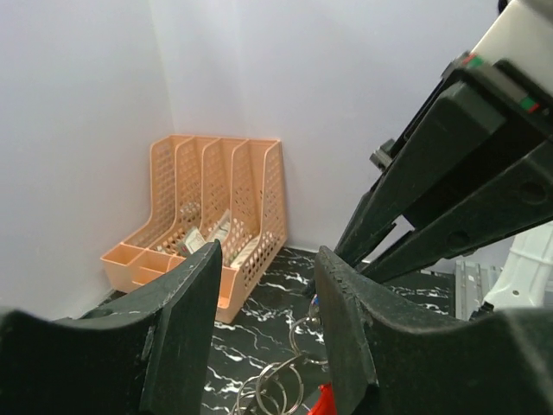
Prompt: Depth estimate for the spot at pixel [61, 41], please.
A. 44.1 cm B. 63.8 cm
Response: B

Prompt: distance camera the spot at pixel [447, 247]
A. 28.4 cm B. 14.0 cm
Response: B

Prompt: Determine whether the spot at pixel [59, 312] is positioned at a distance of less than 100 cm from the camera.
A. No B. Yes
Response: B

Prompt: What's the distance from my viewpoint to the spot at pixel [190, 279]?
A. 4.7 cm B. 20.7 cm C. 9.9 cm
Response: C

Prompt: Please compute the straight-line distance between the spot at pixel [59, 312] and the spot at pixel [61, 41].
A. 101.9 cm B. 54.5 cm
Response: B

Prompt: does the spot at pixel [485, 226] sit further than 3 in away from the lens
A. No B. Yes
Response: B

